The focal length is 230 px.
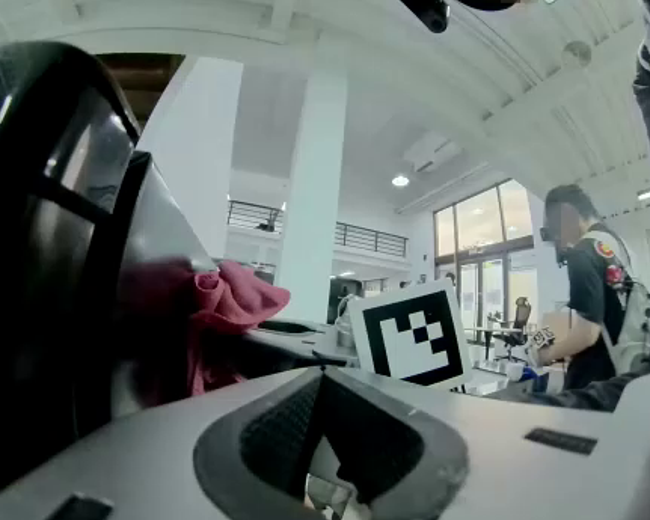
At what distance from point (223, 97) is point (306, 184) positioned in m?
2.021

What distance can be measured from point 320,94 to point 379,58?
74.0 cm

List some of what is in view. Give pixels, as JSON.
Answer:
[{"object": "cloth", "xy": [216, 306]}]

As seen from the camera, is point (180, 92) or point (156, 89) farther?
point (156, 89)

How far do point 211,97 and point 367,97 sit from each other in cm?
138.4

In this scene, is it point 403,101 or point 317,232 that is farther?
point 403,101

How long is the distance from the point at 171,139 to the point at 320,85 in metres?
0.982

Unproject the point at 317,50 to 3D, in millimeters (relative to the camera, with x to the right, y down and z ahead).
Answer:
(-38, -1320, 1126)

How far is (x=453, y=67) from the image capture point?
1278 mm

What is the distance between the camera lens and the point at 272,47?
110.2cm

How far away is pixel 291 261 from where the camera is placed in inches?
35.04

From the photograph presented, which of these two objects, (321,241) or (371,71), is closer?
(321,241)

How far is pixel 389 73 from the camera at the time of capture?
131.5 cm

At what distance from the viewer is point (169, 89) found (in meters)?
1.028

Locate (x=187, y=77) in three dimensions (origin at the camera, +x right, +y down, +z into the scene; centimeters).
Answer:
(-87.5, -117.5, 108.2)

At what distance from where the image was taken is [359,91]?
141.1cm

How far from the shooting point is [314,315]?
0.893m

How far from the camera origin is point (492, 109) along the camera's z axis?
1.551 m
